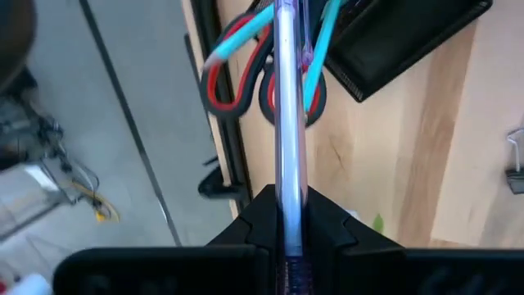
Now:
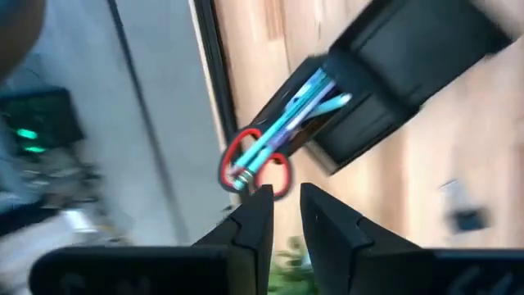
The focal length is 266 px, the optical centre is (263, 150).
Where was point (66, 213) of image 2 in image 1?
[22, 170]
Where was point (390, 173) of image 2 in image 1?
[432, 119]
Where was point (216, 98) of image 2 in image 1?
[196, 11]
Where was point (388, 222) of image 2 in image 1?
[417, 181]
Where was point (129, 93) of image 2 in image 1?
[84, 32]
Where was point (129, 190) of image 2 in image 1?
[93, 145]
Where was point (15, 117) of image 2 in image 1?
out of view
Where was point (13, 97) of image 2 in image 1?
out of view
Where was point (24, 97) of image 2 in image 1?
out of view
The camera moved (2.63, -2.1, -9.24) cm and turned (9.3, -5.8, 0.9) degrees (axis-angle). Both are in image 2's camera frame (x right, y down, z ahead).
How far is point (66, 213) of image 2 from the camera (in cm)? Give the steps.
Same point in image 1: (22, 170)
Lens distortion: small
Corrected for the turn = (22, 170) rotated by (-9.3, 5.8, -0.9) degrees = (62, 214)
Disparity in x = 62 - 66 = -4 px, too small to triangulate
Depth ≈ 274.1 cm
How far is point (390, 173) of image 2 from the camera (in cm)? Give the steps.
Same point in image 1: (432, 119)
Lens distortion: small
Corrected for the turn = (432, 119) rotated by (-9.3, 5.8, -0.9) degrees = (471, 159)
Disparity in x = 471 - 390 = 81 px
Pixels from centre = 471 - 263 = 208 px
Depth = (focal length * move right - pixels from centre * move ahead) / disparity = (266 * 2.63 - 208 * (-9.24)) / 81 = (699.58 - (-1921.92)) / 81 = 2621.5 / 81 = 32.4 cm
